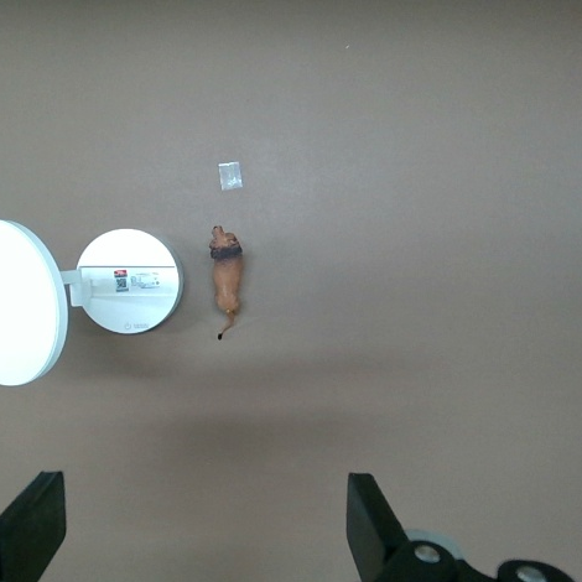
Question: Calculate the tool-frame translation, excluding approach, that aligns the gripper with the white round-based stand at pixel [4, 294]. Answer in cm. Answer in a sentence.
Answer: The sideways and vertical offset from the gripper's axis to the white round-based stand at pixel [4, 294] is 15.0 centimetres to the left and 5.4 centimetres up.

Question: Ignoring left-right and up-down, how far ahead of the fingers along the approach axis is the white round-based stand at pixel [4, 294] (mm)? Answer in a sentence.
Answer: The forward offset of the white round-based stand at pixel [4, 294] from the gripper's fingertips along the gripper's axis is 168 millimetres.

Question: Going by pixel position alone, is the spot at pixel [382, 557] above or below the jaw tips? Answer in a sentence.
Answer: The spot at pixel [382, 557] appears below the jaw tips in the photo.

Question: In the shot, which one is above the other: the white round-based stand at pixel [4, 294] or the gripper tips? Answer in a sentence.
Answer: In the shot, the white round-based stand at pixel [4, 294] is above the gripper tips.

